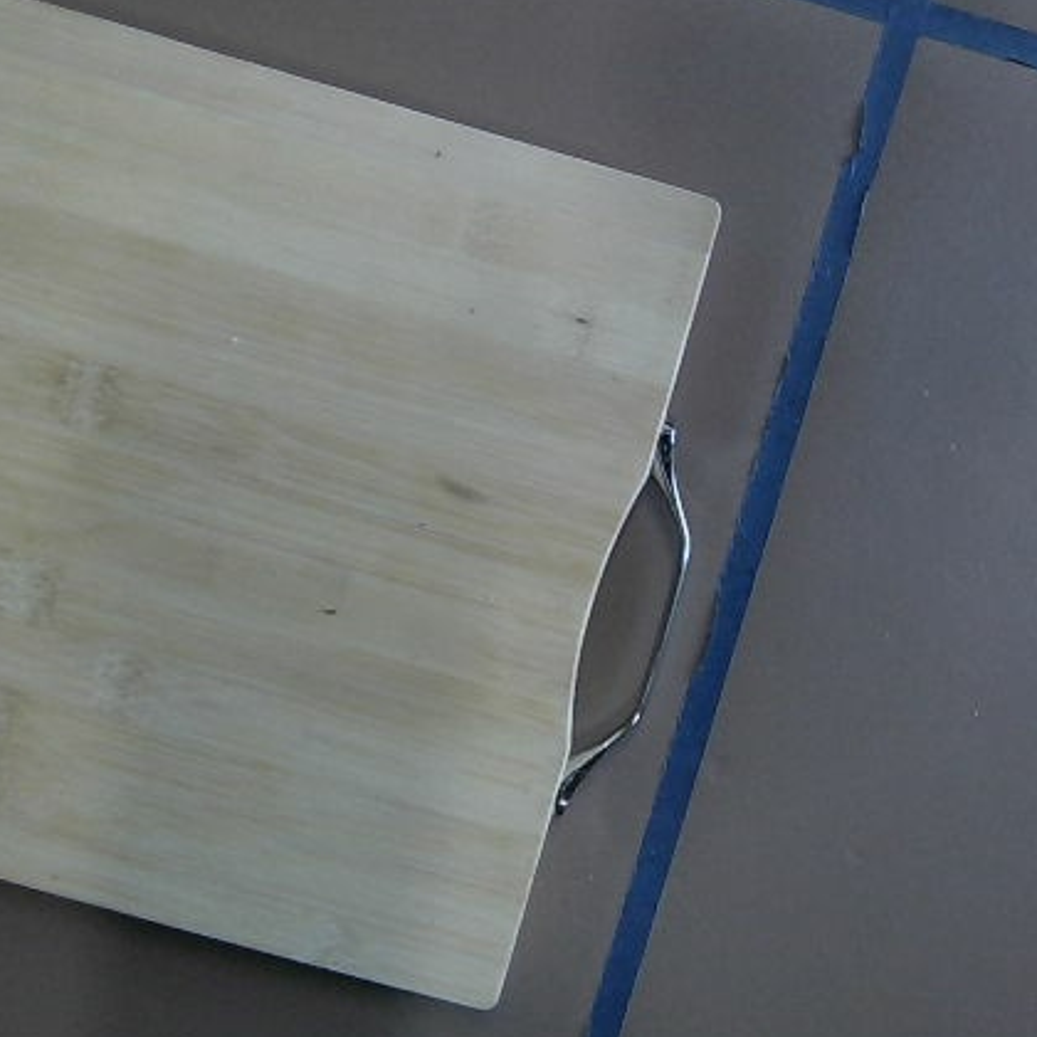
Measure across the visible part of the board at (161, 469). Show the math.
Actual size ≈ 24.1 cm
Endpoints: (43, 888), (274, 73)
Size in the image = √((274 − 43)² + (888 − 73)²) = 847 px
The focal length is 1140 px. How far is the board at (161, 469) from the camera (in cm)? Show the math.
Depth = focal length × actual size ÷ size in the image = 1140 × 24.1 ÷ 847 = 32.4 cm
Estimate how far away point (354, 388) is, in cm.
32.2
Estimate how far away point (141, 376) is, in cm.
32.0
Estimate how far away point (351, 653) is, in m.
0.323
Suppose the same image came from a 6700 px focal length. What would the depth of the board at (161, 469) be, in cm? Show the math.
Depth = focal length × actual size ÷ size in the image = 6700 × 24.1 ÷ 847 = 190.6 cm
